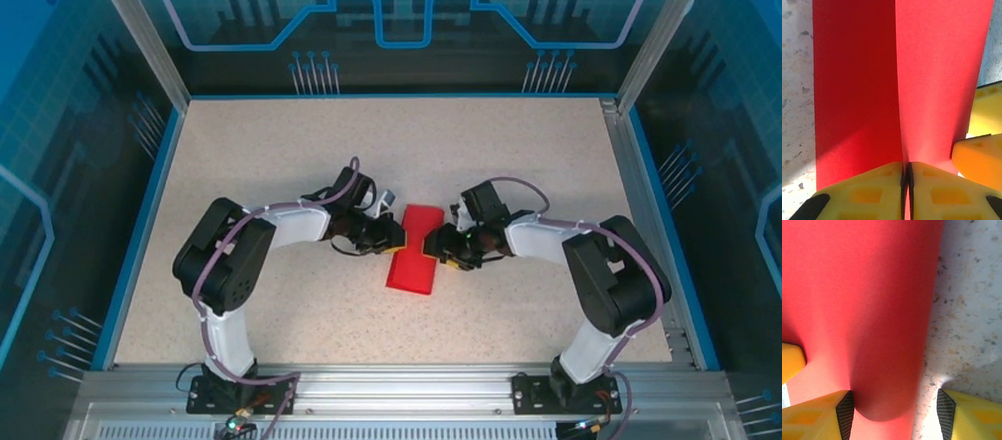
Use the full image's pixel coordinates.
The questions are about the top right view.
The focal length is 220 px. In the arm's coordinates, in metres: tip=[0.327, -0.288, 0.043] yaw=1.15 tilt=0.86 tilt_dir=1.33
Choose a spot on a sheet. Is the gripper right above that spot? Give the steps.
Sheet: at (938, 43)
Where the gripper would land: (862, 143)
Gap right in the picture ~ 0.015 m
Gap up in the picture ~ 0.054 m
Picture right, in the arm's axes = (cos(yaw), sin(yaw)) = (cos(1.15), sin(1.15)) = (0.408, 0.913)
Picture up, in the arm's axes = (-sin(yaw), cos(yaw)) = (-0.913, 0.408)
Move = gap right * picture right + gap up * picture up = 0.015 * (0.408, 0.913) + 0.054 * (-0.913, 0.408) = (-0.043, 0.036) m
Target = tip + move = (0.327, -0.288) + (-0.043, 0.036) = (0.284, -0.252) m
Distance to move = sqrt((-0.043)**2 + 0.036**2) = 0.056 m
Lined up (within 0.02 m)? 0.056 >= 0.02, so no
